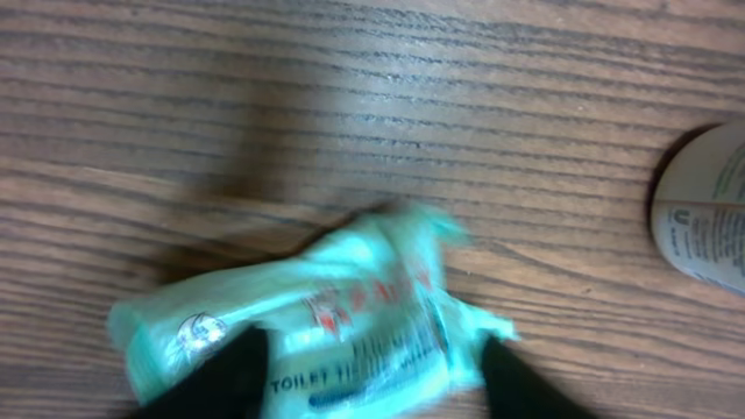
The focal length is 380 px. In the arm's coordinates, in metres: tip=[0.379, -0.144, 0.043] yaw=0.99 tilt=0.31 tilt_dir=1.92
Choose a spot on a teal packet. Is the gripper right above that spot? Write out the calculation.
Teal packet: at (376, 339)
Going straight down, the gripper lands at: (356, 300)
Gap right in the picture ≈ 0.006 m
Gap up in the picture ≈ -0.011 m
Picture right, in the arm's axes = (cos(yaw), sin(yaw)) = (cos(0.99), sin(0.99)) = (0.549, 0.836)
Picture up, in the arm's axes = (-sin(yaw), cos(yaw)) = (-0.836, 0.549)
Move = gap right × picture right + gap up × picture up = 0.006 × (0.549, 0.836) + (-0.011) × (-0.836, 0.549) = (0.012, -0.001) m
New position = tip + move = (0.379, -0.144) + (0.012, -0.001) = (0.391, -0.145) m
Distance to move = √(0.012² + (-0.001)²) = 0.012 m
Lined up (within 0.02 m)? 0.012 < 0.02, so yes
